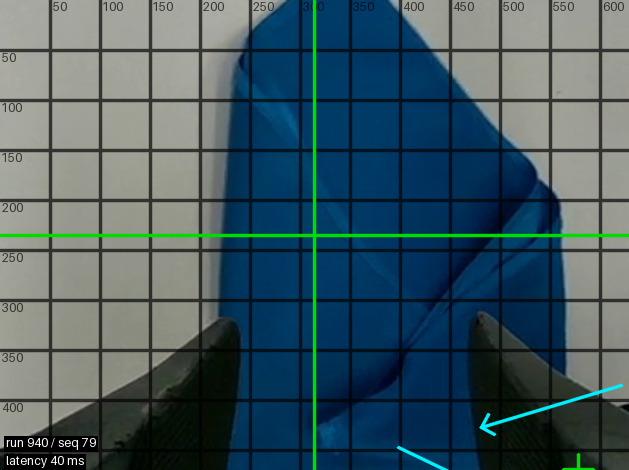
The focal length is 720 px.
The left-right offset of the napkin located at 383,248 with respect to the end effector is 0.8 in right.
